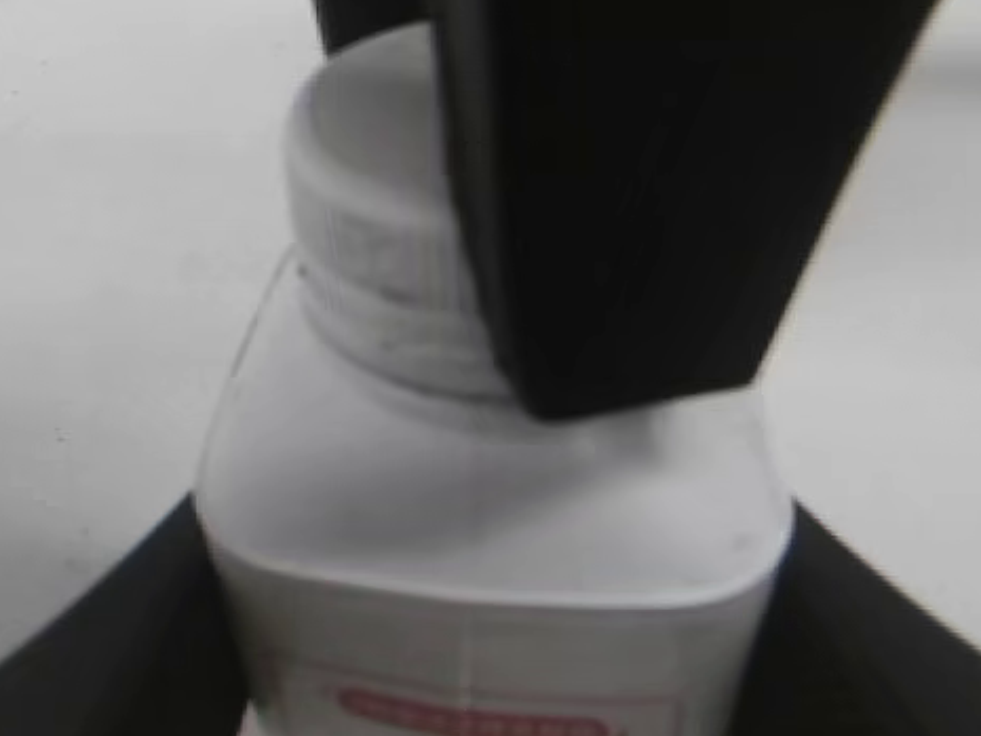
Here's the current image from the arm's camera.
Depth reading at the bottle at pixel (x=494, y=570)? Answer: 8.8cm
